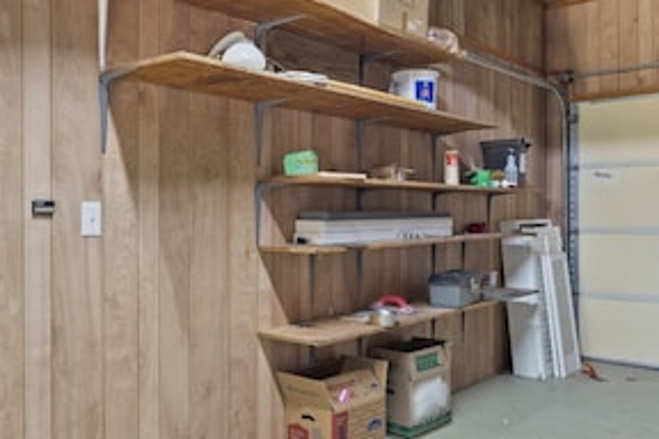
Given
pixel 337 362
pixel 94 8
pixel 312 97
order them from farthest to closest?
pixel 337 362 → pixel 312 97 → pixel 94 8

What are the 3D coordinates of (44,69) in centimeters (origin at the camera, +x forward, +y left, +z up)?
(226, 94, 49)

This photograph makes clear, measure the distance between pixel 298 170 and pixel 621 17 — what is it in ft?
12.3

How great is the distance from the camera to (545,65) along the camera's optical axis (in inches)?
228

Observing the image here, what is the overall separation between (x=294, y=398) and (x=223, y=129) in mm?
1237

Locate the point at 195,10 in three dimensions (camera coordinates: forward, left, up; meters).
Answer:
(2.74, 0.53, 0.82)

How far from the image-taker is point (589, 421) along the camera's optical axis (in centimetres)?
397

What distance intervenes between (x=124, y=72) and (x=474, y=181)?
8.12 feet

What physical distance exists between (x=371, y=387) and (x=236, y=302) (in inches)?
31.1

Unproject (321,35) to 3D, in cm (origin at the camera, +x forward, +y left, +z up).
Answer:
(320, 4, 84)

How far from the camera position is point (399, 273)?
400cm

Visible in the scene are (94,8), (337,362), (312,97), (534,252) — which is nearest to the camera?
(94,8)

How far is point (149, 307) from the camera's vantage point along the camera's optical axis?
8.45 feet

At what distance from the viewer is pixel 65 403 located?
2.31 meters

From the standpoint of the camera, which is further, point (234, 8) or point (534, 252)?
point (534, 252)

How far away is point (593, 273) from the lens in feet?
18.6

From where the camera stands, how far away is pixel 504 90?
5141mm

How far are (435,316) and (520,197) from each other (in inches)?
88.1

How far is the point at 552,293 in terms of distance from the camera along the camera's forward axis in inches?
200

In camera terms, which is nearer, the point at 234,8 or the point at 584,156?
the point at 234,8

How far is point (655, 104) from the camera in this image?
541 centimetres

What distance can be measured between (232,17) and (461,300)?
199 cm
